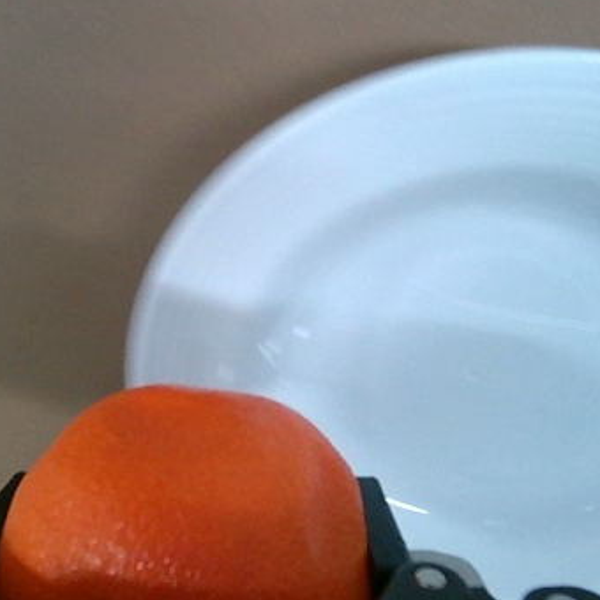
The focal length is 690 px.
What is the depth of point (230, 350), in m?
0.219
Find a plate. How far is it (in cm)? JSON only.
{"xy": [509, 265], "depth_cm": 20.7}
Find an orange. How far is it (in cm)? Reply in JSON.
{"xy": [184, 544], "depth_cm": 10.9}
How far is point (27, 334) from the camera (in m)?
0.257
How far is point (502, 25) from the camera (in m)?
0.188
